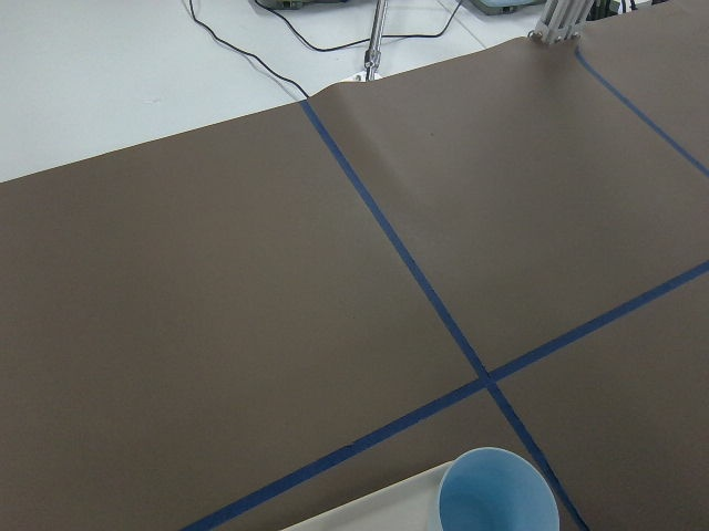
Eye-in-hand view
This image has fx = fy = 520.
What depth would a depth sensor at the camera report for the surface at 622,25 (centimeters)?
78.1 cm.
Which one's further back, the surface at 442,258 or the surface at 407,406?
The surface at 442,258.
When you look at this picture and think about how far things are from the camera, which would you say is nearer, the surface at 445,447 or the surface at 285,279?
The surface at 445,447.
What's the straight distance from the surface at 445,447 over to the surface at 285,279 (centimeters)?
21.0 cm.
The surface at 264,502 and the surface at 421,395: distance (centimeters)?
15.3 cm.
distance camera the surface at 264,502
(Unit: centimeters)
38.9 cm.
